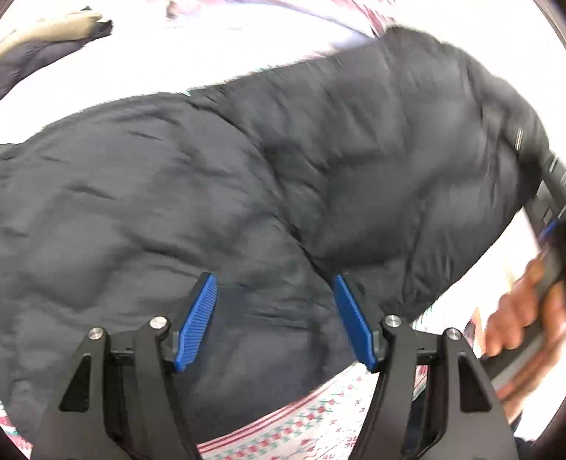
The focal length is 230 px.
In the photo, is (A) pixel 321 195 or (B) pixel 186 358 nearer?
(B) pixel 186 358

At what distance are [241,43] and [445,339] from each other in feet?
2.261

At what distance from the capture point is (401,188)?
17.8 centimetres

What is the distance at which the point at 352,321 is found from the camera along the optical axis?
0.084 metres

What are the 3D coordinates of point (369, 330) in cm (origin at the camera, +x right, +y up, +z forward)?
(3.1, -3.6, 7.2)

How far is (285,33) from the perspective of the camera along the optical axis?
0.520 metres

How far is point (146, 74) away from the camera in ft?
1.005

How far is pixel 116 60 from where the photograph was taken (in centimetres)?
30.6

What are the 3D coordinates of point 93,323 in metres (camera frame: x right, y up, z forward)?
(-0.112, -0.057, 0.092)

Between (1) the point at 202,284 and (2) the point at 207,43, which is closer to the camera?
(1) the point at 202,284

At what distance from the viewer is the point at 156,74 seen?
313 mm

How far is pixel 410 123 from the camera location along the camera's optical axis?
179 mm

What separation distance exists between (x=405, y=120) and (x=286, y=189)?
13.9 cm

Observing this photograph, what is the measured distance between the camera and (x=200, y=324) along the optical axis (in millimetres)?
85

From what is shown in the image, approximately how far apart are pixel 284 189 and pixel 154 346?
6.70 inches

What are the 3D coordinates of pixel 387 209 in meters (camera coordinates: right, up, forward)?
(0.088, 0.017, 0.178)

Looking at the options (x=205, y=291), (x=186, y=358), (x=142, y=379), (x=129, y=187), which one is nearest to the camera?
(x=142, y=379)

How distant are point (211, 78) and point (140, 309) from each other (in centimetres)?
41.4

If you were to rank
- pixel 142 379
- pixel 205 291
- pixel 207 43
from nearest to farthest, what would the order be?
1. pixel 142 379
2. pixel 205 291
3. pixel 207 43

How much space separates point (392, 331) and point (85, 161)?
0.242 m

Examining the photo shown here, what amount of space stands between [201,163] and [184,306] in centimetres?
13.8

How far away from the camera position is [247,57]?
425mm

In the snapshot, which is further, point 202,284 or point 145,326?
point 202,284
